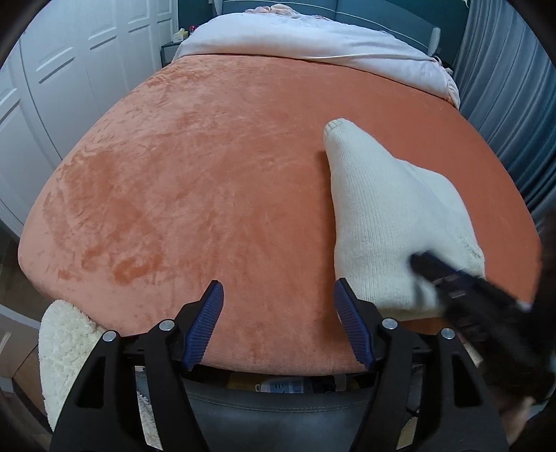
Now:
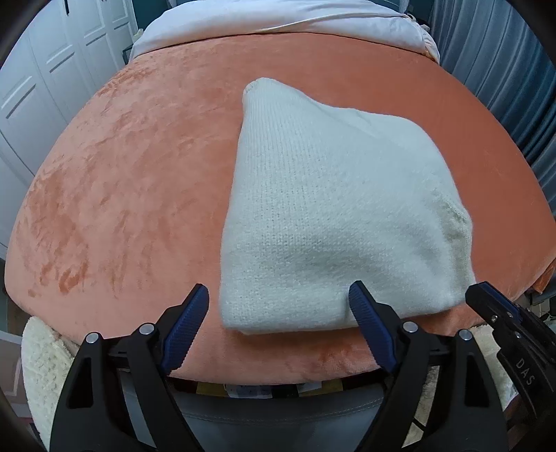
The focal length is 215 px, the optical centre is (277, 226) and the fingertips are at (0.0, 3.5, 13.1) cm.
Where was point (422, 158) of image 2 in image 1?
[453, 210]
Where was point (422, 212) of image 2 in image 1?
[452, 249]
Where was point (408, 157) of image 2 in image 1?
[445, 206]
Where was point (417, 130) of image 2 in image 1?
[448, 184]
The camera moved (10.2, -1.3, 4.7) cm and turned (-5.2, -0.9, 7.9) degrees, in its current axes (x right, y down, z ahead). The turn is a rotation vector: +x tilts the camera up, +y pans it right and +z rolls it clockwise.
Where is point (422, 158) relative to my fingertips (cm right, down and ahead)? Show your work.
Match in image 1: (453, 210)
Lens distortion: too large to triangulate
Depth ~ 17.3 cm
Right of the camera ~ 14.8 cm
Down from the camera ~ -6.9 cm
From the fingertips = (right, down, depth) - fingertips = (14.8, -6.9, 17.3) - (0.0, 3.5, 13.1) = (14.8, -10.4, 4.2) cm
Between the fingers? no
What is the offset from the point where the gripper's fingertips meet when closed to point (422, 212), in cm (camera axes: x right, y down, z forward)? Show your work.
Match in image 1: (452, 249)
Lens distortion: too large to triangulate
Depth ~ 14.5 cm
Right of the camera ~ 11.8 cm
Down from the camera ~ -1.2 cm
From the fingertips = (right, down, depth) - fingertips = (11.8, -1.2, 14.5) - (0.0, 3.5, 13.1) = (11.8, -4.7, 1.4) cm
Between the fingers? no
